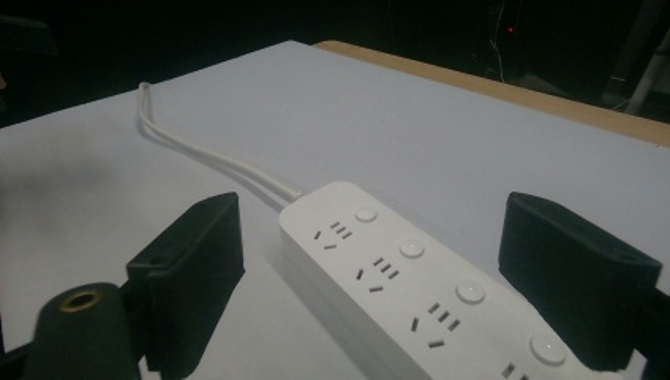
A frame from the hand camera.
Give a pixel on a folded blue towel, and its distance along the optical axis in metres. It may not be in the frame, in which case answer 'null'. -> null
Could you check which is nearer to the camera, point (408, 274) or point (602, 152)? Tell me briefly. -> The closer one is point (408, 274).
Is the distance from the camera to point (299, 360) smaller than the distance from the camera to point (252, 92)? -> Yes
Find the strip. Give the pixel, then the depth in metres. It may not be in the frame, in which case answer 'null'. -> (403, 277), 0.19 m
